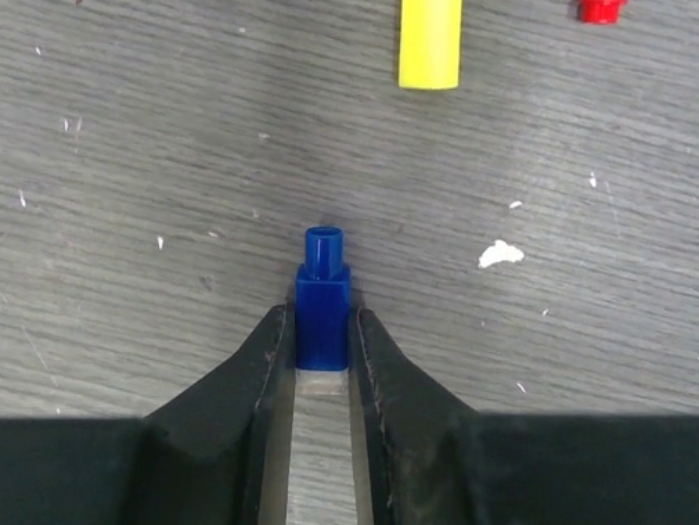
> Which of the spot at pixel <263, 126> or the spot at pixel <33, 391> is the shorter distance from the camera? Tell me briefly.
The spot at pixel <263, 126>.
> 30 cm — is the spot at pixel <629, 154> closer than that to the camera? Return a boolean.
true
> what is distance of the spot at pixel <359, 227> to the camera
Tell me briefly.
Close to 14.4 cm.
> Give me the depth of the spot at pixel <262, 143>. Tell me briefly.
Roughly 13.8 cm.
